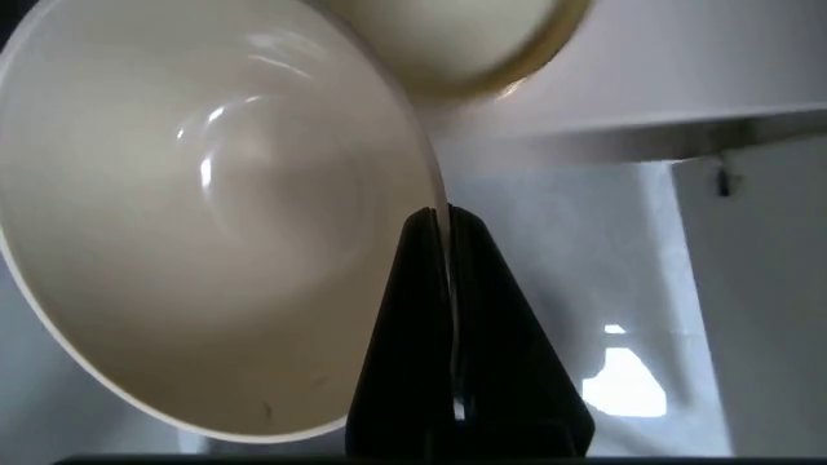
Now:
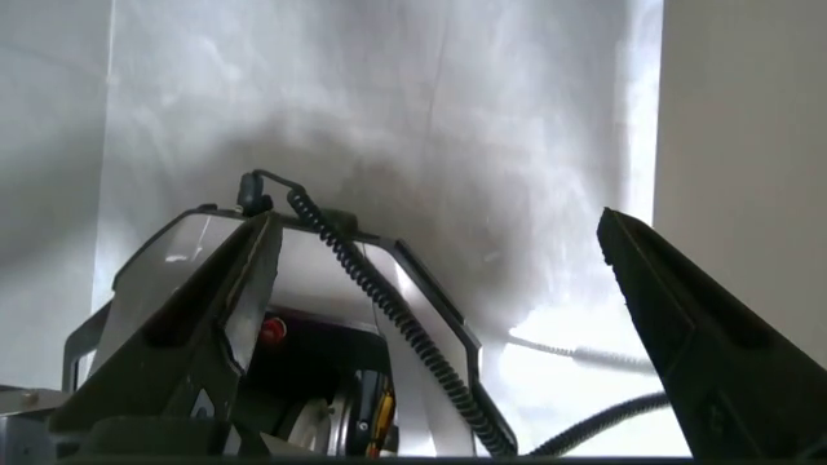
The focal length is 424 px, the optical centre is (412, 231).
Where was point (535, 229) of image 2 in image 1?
[597, 315]
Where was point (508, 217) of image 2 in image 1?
[566, 308]
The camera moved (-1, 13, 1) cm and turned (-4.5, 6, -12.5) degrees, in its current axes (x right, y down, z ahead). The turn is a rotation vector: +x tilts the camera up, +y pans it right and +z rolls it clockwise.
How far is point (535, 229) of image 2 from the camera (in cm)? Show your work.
In image 1: (597, 315)
Lens distortion: small
With the camera's turn undone = (597, 315) rotated by (4.5, -6, 12.5) degrees = (527, 310)
Disparity in y = 310 - 229 = 81 px
Pixels from centre = 310 - 231 = 79 px
Depth = (focal length * move down - pixels from centre * move ahead) / disparity = (424 * 13 - 79 * 1) / 81 = (5512 - 79) / 81 = 5433 / 81 = 67.1 cm
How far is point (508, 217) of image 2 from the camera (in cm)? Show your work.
In image 1: (566, 308)
Lens distortion: small
With the camera's turn undone = (566, 308) rotated by (4.5, -6, 12.5) degrees = (500, 298)
Disparity in y = 298 - 217 = 81 px
Pixels from centre = 298 - 231 = 67 px
Depth = (focal length * move down - pixels from centre * move ahead) / disparity = (424 * 13 - 67 * 1) / 81 = (5512 - 67) / 81 = 5445 / 81 = 67.2 cm
